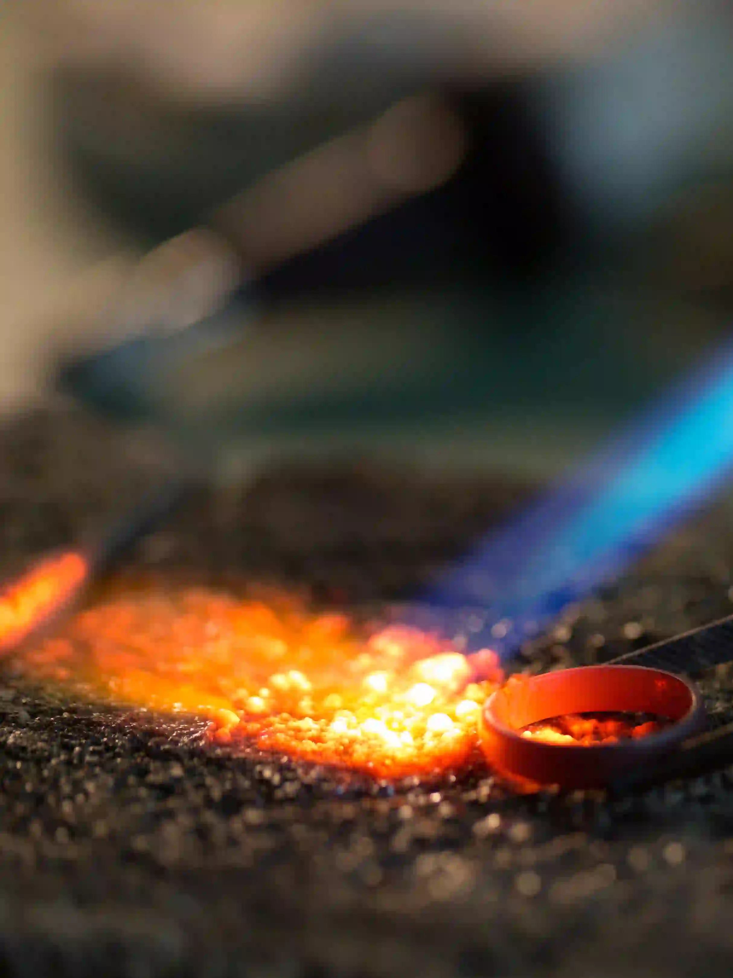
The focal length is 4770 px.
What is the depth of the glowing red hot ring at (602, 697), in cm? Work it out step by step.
Edges: (479, 741), (700, 712)
Actual size ≈ 2.1 cm
Apparent size = √((700 - 479)² + (741 - 712)²) = 223 px
Distance = focal length · actual size / apparent size = 4770 · 2.1 / 223 = 44.9 cm
